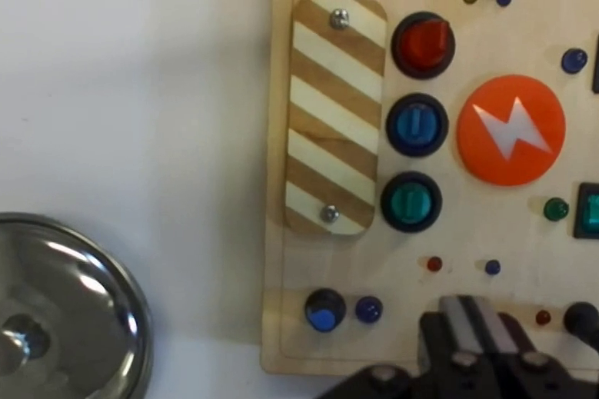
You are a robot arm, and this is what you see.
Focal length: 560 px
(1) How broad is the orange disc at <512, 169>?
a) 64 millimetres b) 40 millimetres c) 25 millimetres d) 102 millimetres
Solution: b
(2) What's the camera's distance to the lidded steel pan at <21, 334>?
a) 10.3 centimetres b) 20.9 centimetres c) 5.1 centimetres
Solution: b
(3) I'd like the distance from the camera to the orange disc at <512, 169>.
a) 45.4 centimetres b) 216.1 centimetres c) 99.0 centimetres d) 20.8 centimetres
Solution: d
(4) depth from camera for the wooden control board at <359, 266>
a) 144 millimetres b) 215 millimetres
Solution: b
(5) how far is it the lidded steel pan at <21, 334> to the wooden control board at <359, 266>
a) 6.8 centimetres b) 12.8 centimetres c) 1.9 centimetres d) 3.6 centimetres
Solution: b
